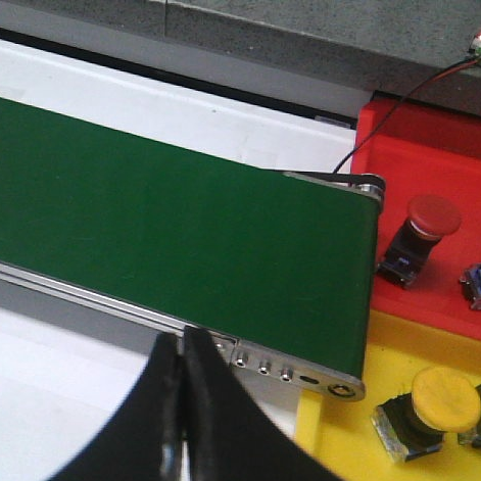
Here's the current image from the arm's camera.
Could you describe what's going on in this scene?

A long green-topped platform with metal sides, resembling a small conveyor belt, sits on a white surface. Beside its end are a red area and a yellow area, with objects with round, coloured tops in them. A speckled grey ledge runs along the back, and dark, blurry gripper parts show at the bottom.

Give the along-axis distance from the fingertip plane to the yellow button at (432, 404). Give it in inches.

around 5.3 inches

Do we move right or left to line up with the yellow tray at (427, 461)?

right

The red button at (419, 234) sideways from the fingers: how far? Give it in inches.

right by 6.7 inches

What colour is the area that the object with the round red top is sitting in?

Red

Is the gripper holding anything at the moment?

No, nothing visible

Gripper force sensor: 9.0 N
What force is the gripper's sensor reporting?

The gripper's force sensor reads 9.0 N.

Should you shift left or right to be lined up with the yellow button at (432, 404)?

right

